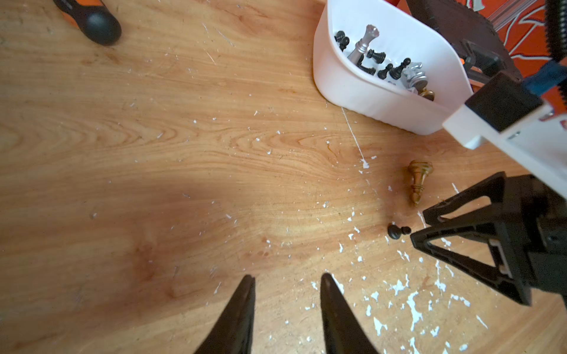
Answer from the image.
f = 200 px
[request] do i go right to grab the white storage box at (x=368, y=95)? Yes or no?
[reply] Yes.
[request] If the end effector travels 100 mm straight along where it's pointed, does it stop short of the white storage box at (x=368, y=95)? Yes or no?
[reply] Yes.
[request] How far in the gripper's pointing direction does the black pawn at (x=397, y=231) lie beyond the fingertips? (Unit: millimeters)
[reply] 112 mm.
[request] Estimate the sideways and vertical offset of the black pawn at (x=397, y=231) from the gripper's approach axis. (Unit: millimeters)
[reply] 127 mm right, 73 mm down.
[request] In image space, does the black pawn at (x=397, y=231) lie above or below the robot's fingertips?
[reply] Above.
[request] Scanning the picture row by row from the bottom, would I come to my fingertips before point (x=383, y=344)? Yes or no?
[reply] No.
